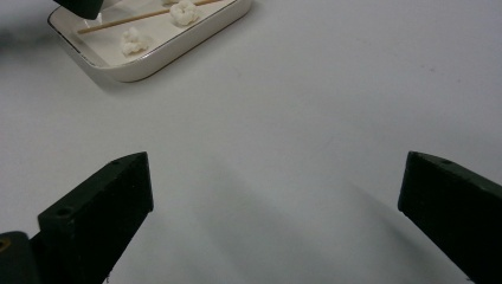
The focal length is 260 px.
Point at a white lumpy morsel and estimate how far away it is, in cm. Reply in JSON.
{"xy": [135, 44], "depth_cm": 19.6}
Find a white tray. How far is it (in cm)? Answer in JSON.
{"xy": [95, 46], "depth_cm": 21.9}
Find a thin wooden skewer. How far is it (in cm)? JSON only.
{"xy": [115, 23], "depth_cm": 24.0}
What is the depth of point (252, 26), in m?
0.207
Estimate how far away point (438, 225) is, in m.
0.073
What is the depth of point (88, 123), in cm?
16.5
